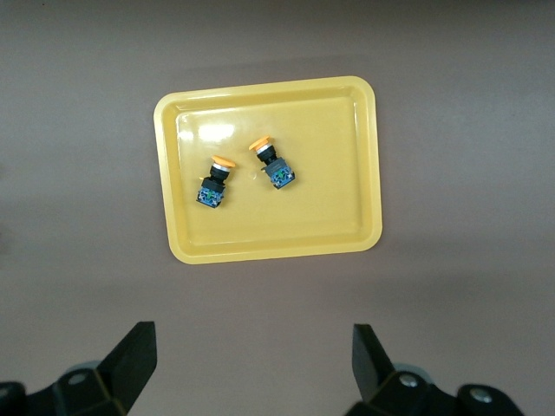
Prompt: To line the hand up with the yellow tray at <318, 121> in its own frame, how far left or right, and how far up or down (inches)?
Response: right 3.0 inches and up 6.1 inches

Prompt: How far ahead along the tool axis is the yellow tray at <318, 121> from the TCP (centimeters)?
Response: about 38.6 centimeters

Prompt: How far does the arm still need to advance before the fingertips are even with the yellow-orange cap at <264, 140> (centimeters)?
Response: about 35.9 centimeters

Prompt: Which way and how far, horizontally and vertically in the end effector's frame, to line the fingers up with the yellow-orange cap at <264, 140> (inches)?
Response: left 0.3 inches and up 4.8 inches

